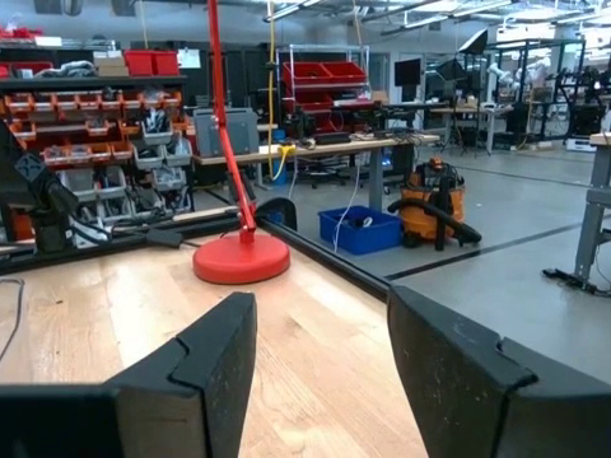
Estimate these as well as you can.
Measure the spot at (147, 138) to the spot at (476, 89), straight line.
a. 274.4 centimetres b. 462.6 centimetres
b
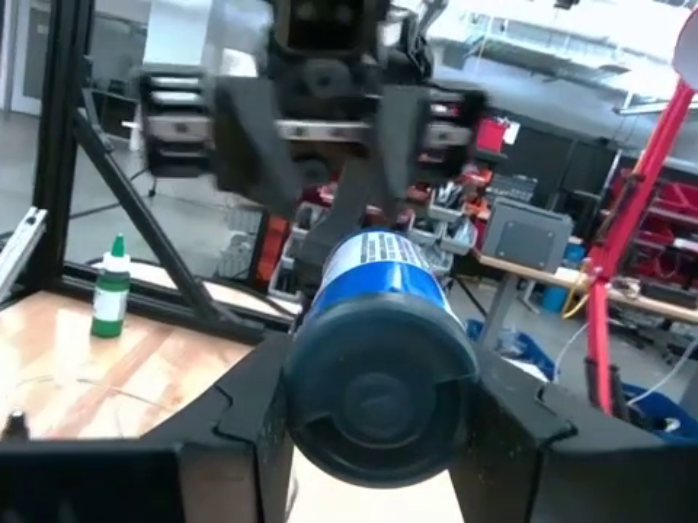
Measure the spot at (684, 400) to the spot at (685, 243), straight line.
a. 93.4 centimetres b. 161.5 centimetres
b
